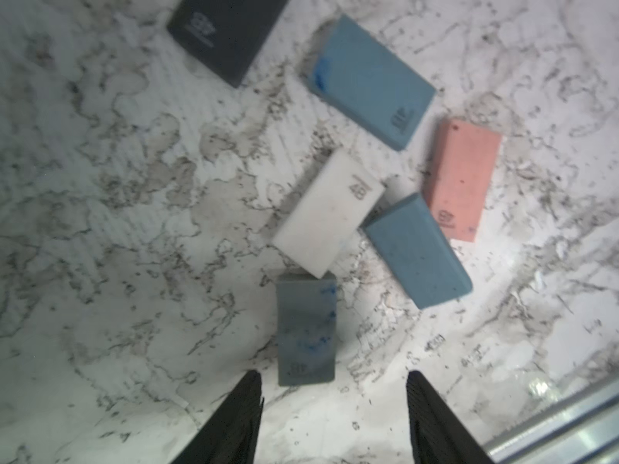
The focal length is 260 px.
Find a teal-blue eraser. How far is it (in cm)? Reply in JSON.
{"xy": [306, 295], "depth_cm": 10.4}
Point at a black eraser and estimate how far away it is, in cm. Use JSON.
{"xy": [221, 29], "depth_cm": 8.7}
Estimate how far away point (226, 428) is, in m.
0.07
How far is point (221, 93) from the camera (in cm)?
9.5
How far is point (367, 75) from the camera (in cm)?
9.4
